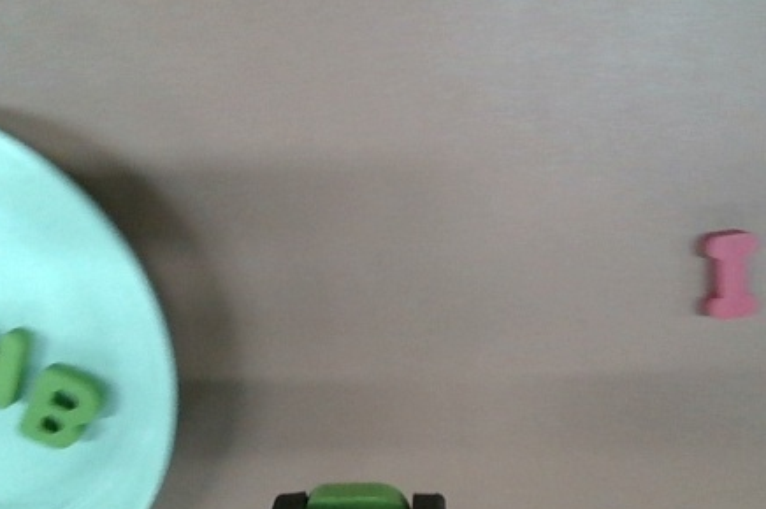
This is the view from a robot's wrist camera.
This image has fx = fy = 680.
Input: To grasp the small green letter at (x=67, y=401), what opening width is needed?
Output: I'd put it at 1.0 inches.
